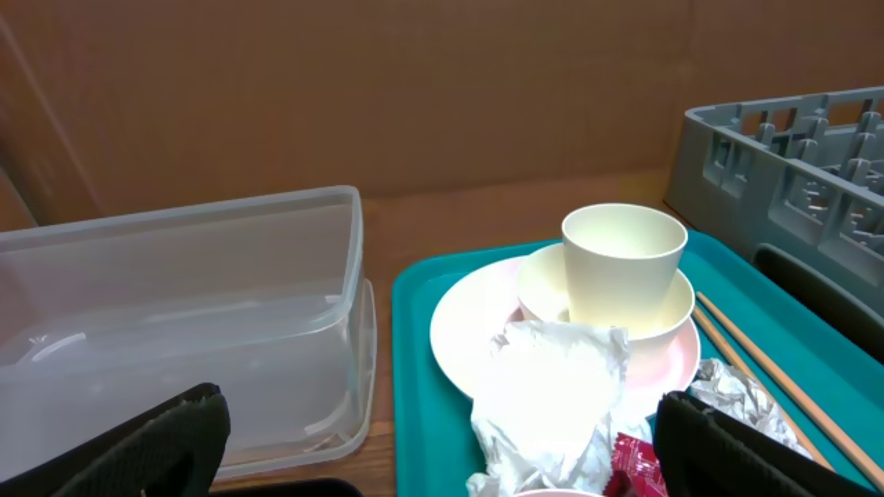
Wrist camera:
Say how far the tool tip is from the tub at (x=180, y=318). about 39.5 cm
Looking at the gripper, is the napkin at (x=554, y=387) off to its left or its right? right
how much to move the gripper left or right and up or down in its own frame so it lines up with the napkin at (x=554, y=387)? right: 6.3 cm, down: 10.7 cm
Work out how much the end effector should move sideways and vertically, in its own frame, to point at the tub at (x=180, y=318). left: 24.0 cm, down: 16.3 cm
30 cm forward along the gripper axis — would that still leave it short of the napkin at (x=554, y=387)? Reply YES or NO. NO
